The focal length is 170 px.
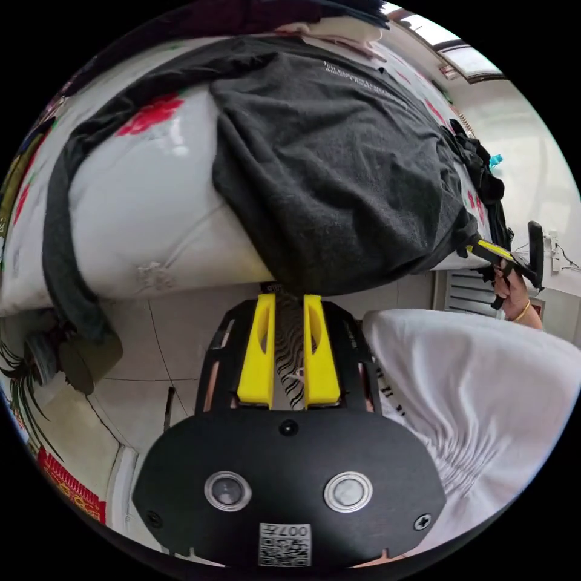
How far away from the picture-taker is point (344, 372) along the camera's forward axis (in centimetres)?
6.9

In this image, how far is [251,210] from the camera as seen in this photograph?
112 mm

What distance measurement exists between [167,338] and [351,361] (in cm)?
99.3

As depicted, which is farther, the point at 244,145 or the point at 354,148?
the point at 354,148

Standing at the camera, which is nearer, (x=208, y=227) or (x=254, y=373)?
(x=254, y=373)

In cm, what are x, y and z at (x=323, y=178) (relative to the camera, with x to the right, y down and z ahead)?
(2.6, -9.4, 11.8)

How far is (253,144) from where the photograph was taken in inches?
4.01

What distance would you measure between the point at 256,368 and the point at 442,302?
196.8cm

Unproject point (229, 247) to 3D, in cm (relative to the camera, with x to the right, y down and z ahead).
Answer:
(-4.6, -3.6, 11.9)

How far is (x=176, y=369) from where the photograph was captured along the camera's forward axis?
30.85 inches

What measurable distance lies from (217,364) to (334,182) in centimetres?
15.0

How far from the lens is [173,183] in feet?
0.30

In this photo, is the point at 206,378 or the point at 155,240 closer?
the point at 206,378

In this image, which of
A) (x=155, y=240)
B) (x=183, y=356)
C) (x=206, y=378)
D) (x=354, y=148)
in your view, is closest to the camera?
(x=206, y=378)

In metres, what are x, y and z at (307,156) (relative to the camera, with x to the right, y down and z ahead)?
(0.013, -0.116, 0.115)

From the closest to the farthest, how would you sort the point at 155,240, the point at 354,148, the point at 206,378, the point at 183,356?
the point at 206,378
the point at 155,240
the point at 354,148
the point at 183,356

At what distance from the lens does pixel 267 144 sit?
106mm

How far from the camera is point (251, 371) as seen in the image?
2.71 inches

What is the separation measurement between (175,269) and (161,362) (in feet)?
3.26

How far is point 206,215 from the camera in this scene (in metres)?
0.10

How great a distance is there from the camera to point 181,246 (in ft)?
0.35

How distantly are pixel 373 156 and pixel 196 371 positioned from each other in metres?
1.09

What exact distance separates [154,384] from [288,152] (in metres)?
1.23
